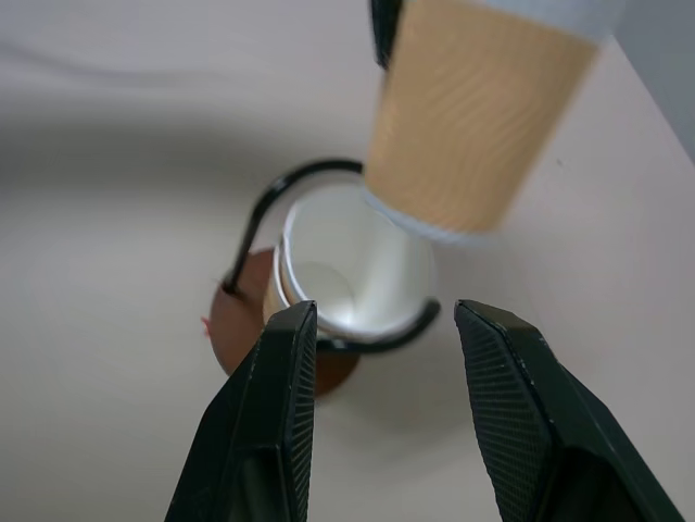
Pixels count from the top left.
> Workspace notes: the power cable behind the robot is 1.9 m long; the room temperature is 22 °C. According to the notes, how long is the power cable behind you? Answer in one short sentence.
The power cable is 1.9 m long.
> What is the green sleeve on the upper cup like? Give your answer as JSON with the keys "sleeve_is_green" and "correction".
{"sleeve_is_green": false, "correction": "The sleeve on the upper cup is tan, not green."}
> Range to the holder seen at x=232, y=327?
Approximately 26.9cm.
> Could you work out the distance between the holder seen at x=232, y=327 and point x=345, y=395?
Approximately 8.4cm.
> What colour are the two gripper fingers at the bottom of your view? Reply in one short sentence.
The gripper fingers are black.
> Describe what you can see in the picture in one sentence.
A paper cup with a tan sleeve is tilted above another paper cup that sits in a black curved holder with a round brown base on a pale surface, with two black gripper fingers in the foreground.
